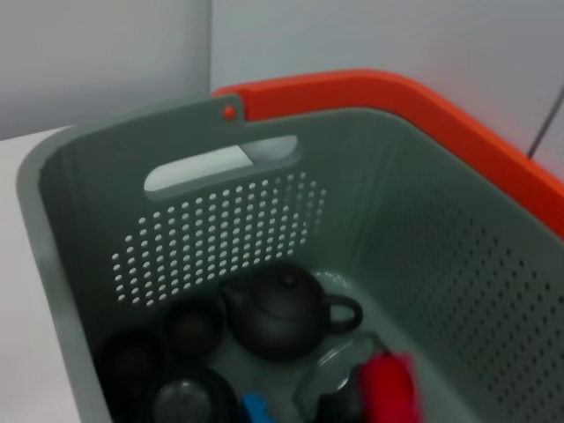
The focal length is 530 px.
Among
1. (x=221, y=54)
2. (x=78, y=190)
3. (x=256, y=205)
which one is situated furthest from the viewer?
(x=221, y=54)

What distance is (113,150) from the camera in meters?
0.29

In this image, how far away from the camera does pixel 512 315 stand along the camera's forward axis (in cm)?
34.7

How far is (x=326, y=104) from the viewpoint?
35.7 cm

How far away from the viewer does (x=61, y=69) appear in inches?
23.25

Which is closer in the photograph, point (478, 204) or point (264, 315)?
point (478, 204)

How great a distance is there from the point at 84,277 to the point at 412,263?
236 millimetres

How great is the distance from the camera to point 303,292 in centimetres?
40.6

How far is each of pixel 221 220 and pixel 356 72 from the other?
0.14 metres

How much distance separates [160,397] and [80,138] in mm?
177

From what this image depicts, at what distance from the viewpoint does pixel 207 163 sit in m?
0.59

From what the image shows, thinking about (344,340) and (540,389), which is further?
(344,340)

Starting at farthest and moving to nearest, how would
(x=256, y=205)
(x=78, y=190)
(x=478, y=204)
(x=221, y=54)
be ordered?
(x=221, y=54), (x=256, y=205), (x=478, y=204), (x=78, y=190)

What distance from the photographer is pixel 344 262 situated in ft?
1.58

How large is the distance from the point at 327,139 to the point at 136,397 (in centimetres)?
21.8

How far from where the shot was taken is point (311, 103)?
35.1 centimetres

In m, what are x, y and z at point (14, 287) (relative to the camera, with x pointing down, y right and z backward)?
(0.061, -0.223, -0.441)

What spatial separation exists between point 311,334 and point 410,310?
0.09 m

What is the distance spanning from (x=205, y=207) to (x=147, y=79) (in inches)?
13.30

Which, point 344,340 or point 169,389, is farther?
point 344,340

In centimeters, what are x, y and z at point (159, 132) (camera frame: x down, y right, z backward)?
(-4.6, -7.2, -30.2)

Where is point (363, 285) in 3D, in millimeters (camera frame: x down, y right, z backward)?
(65, 68, -479)

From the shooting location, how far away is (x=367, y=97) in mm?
361
